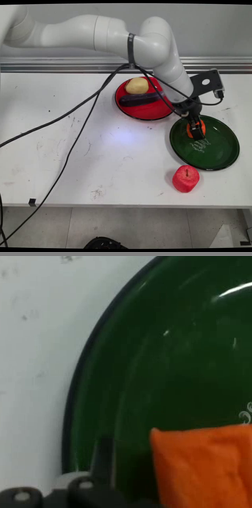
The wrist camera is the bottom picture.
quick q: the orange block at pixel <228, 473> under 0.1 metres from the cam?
No

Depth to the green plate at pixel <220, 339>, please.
24.7 centimetres

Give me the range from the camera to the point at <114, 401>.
23.5 centimetres

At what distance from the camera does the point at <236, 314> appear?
24.9 centimetres

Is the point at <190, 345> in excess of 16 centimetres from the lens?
Yes

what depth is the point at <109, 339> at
23.2 centimetres

